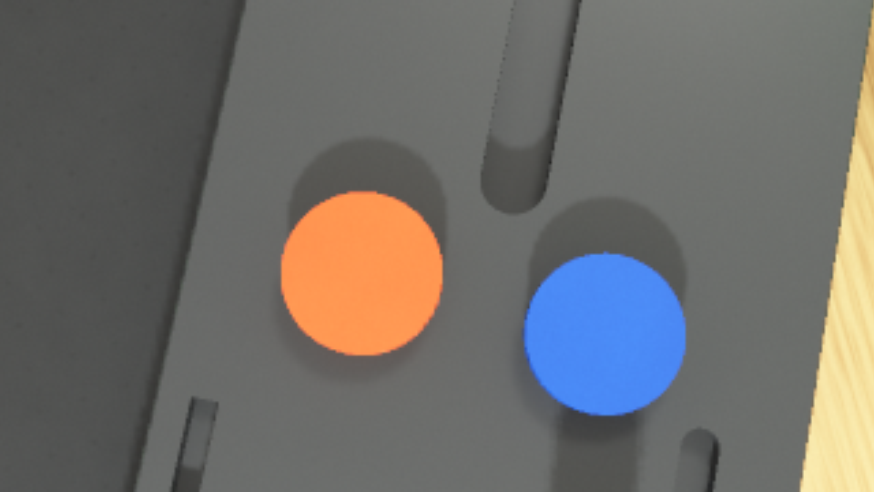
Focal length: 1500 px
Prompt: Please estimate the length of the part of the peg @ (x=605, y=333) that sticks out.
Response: About 8 mm.

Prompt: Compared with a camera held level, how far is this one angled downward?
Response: About 85°.

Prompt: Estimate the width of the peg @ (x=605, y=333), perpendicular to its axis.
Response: About 27 mm.

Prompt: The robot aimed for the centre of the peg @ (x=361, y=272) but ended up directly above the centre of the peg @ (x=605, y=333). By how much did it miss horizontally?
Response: About 42 mm.

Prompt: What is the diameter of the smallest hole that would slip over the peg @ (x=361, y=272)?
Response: About 27 mm.

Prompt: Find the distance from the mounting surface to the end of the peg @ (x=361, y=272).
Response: About 7 mm.

